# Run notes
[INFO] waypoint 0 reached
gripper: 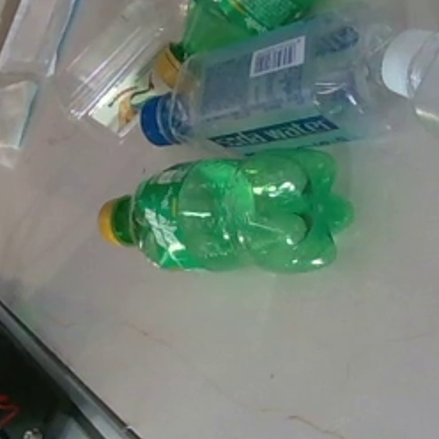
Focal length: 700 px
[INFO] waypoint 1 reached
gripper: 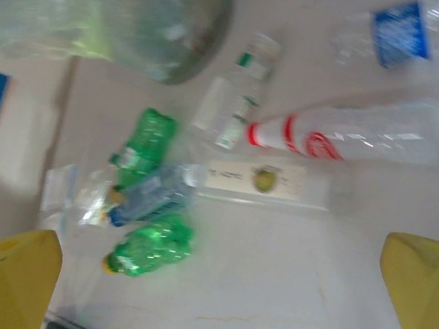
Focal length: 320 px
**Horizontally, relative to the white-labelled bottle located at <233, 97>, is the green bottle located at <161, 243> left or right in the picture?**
Left

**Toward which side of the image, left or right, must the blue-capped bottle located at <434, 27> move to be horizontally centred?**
Left

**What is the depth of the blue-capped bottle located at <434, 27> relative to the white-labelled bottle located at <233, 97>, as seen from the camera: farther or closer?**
Closer

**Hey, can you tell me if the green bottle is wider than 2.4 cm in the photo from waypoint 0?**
Yes

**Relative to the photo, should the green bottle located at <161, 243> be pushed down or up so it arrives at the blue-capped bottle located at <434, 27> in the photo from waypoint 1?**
Up

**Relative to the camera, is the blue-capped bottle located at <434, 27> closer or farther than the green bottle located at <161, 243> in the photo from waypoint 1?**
Closer

